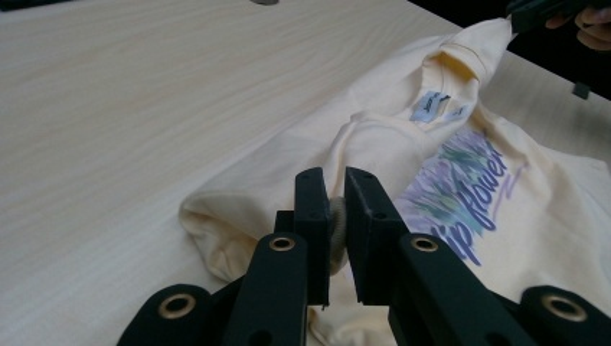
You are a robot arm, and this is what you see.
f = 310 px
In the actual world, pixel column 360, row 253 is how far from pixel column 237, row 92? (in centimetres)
25
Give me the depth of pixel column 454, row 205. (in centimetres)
26
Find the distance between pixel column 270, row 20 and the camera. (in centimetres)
41
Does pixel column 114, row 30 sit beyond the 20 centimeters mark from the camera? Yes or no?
Yes.
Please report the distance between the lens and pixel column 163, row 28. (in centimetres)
35
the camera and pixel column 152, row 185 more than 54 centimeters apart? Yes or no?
No.
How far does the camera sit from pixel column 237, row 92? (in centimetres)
30
